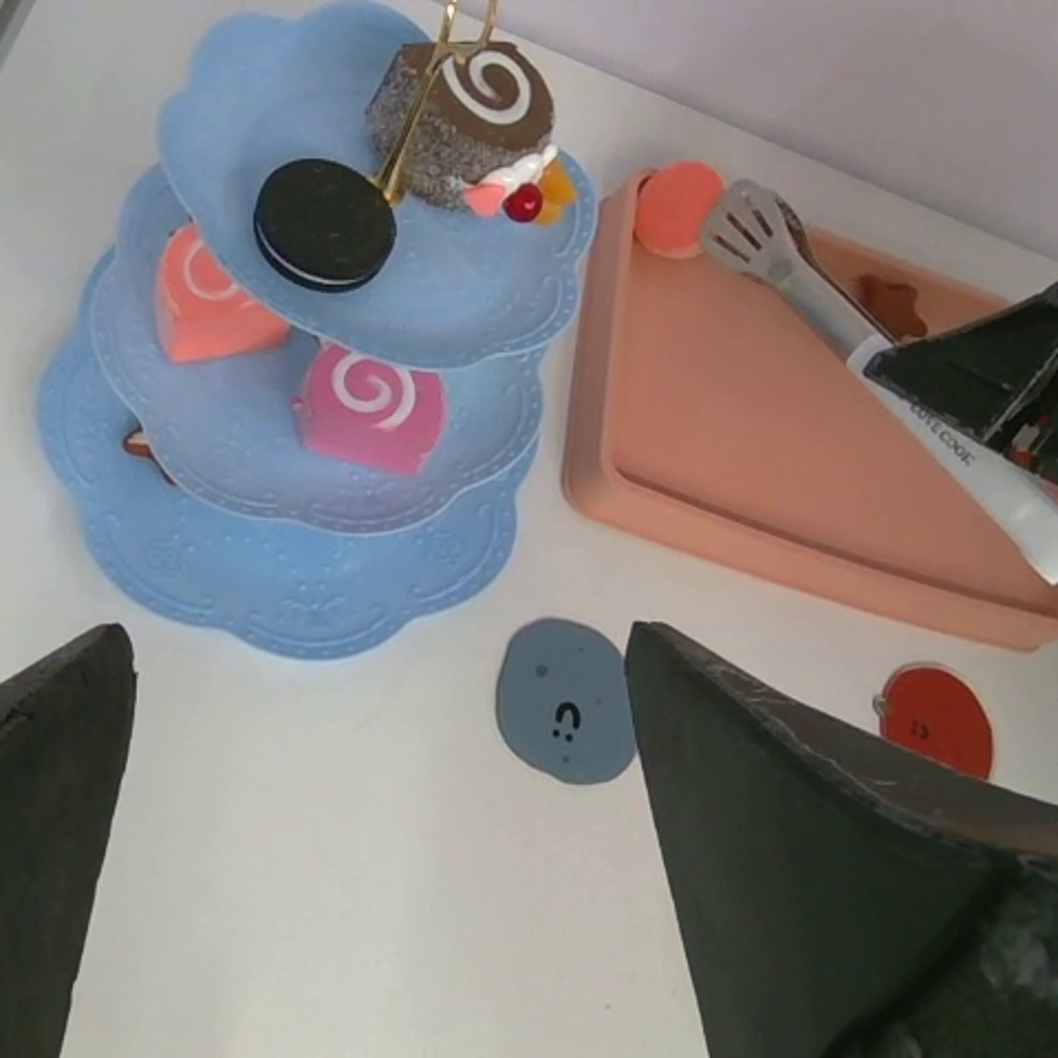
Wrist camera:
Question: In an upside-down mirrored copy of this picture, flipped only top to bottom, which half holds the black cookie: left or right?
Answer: left

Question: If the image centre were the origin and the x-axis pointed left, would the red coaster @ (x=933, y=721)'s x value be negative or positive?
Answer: negative

